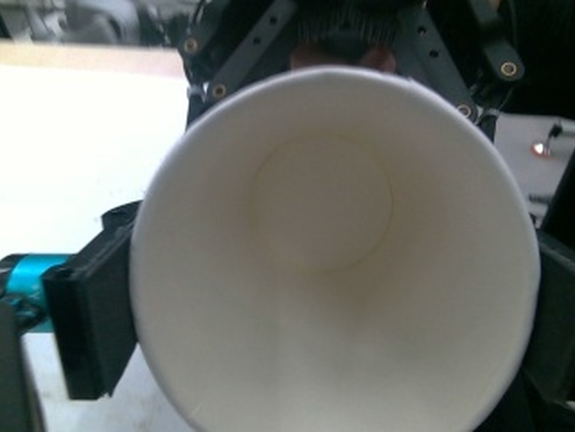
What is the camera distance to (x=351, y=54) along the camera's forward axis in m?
0.15

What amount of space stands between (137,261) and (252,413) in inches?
1.47

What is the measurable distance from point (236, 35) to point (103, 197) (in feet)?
0.68

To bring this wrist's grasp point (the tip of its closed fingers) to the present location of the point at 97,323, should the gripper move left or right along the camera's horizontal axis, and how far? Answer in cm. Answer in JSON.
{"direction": "left", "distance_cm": 3.7}

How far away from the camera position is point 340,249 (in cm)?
11.5

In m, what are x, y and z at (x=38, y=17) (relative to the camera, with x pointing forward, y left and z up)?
(1.934, 1.267, 1.010)

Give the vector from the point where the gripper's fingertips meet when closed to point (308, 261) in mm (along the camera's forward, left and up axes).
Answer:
(2, 0, -6)

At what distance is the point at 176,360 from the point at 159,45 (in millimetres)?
1982

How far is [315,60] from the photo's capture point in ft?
0.50

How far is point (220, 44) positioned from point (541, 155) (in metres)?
1.68

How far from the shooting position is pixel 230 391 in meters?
0.08

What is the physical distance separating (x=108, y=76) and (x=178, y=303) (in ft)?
1.49

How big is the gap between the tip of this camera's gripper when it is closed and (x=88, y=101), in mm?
386

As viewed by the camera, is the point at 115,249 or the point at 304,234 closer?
the point at 115,249

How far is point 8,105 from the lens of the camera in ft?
1.30

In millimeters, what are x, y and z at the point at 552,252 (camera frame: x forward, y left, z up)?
(65, -43, -6)

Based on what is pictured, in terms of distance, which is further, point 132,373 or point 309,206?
point 132,373

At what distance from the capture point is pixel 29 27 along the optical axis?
6.087ft

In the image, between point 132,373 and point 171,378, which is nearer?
point 171,378

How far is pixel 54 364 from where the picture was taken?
0.21 meters

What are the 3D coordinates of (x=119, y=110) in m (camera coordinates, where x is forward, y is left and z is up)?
(0.397, 0.174, 0.109)

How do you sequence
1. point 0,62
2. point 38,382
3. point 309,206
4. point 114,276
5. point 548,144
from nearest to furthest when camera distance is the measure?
point 114,276, point 309,206, point 38,382, point 0,62, point 548,144

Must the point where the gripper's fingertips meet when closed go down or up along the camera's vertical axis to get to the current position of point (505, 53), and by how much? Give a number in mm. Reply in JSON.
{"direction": "up", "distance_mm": 64}

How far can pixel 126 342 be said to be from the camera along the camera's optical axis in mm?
71

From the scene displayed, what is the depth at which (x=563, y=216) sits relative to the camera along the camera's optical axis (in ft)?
1.39

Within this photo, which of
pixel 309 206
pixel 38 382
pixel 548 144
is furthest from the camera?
pixel 548 144
